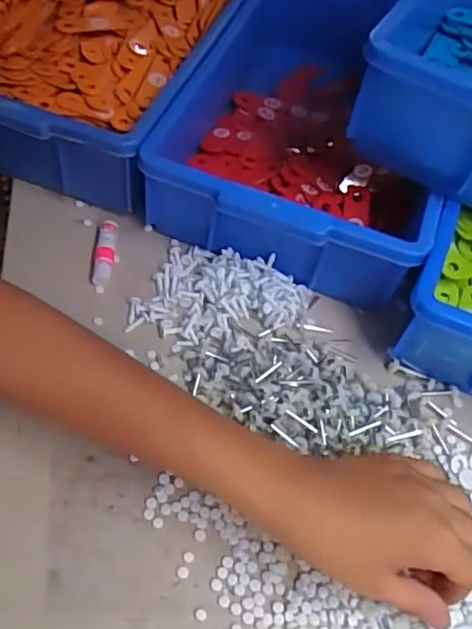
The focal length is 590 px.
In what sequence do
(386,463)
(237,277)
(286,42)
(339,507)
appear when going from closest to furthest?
(339,507) < (386,463) < (237,277) < (286,42)

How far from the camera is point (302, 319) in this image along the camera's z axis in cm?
52.7

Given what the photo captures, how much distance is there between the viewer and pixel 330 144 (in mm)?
634

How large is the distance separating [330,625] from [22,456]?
0.796ft

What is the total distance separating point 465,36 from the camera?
59.7 cm

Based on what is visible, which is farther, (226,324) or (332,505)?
(226,324)

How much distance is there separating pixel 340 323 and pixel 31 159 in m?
0.317

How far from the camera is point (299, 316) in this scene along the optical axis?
1.731 feet

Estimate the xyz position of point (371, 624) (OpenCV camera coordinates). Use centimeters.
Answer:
(8.8, 20.3, 39.1)

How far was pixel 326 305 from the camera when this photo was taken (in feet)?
1.786

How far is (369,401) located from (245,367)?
3.97 inches

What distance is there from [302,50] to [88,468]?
590 mm

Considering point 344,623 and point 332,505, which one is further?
point 344,623

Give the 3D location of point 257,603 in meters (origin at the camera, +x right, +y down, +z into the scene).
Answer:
(0.013, 0.193, 0.394)

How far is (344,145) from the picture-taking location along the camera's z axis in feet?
2.058

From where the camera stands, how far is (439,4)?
0.588 metres

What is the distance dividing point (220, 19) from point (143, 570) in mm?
513

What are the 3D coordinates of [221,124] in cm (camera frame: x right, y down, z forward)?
(-1.7, -20.4, 64.1)

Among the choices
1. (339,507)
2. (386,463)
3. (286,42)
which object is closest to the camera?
(339,507)

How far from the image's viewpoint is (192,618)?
0.383 m

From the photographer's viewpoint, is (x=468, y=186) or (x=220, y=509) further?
(x=468, y=186)

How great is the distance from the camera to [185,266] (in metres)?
0.540

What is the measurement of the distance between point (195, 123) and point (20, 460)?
0.350 m
